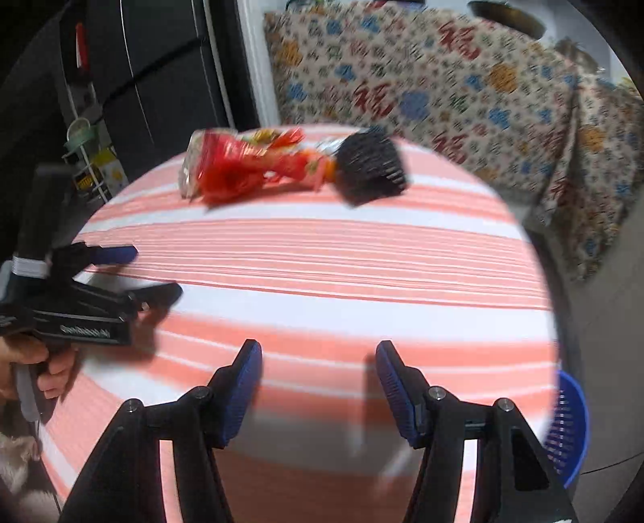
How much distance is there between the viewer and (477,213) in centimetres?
21.3

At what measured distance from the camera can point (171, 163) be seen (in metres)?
0.402

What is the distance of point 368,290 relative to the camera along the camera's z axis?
6.42 inches

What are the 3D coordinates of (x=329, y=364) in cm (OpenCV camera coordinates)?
(0.7, 4.9, 13.2)

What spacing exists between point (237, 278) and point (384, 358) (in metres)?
0.122

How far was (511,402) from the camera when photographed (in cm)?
6.1

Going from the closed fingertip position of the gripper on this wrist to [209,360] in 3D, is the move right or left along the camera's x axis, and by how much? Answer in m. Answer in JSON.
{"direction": "left", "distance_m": 0.067}

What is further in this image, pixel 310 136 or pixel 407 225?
pixel 310 136

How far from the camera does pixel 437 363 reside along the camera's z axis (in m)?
0.124

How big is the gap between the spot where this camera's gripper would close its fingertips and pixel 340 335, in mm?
19

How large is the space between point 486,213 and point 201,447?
0.294 m

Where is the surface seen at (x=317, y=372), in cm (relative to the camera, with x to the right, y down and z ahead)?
(0.0, 5.2, 12.9)

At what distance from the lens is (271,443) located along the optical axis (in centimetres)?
10.4

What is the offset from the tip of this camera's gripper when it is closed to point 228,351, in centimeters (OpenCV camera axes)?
(-5.6, 0.9, 1.2)

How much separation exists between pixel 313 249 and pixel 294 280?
33 millimetres

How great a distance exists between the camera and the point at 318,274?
0.576 feet

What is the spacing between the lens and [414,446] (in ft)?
0.208

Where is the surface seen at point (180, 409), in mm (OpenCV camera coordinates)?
(-46, 45, 66)

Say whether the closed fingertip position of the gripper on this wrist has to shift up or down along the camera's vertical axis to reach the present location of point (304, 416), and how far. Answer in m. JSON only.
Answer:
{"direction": "down", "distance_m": 0.035}

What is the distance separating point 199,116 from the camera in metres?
0.674

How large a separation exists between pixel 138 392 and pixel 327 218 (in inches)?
8.16

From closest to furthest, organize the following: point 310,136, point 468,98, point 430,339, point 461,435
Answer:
point 461,435, point 430,339, point 310,136, point 468,98

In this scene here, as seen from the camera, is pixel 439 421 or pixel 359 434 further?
pixel 359 434

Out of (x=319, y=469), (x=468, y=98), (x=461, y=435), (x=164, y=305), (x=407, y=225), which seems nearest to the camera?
(x=461, y=435)

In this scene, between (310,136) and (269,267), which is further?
(310,136)

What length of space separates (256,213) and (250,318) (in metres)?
0.120

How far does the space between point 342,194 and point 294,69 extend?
2.006 feet
